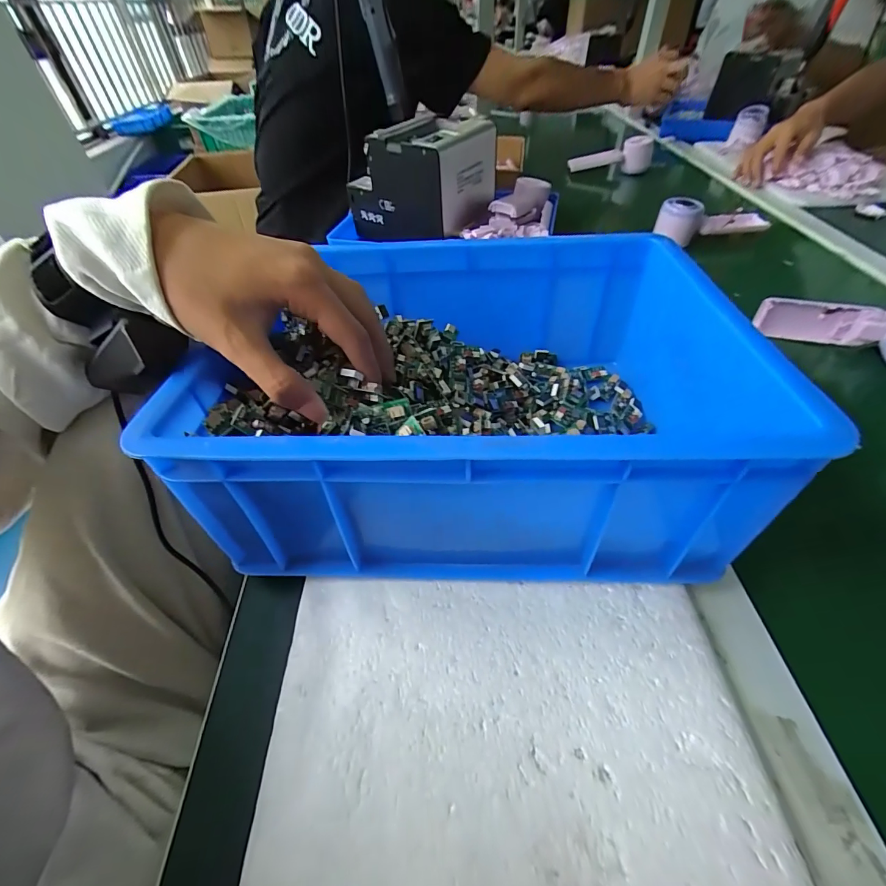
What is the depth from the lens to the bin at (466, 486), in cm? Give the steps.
Edges: (125, 427), (857, 427)
Actual span across the view ≈ 55.3 cm
Span in pixels = 857 - 125 = 732 px
Focal length ≈ 410 px
Depth = focal length · actual span / span in pixels = 410 · 55.3 / 732 = 31.0 cm
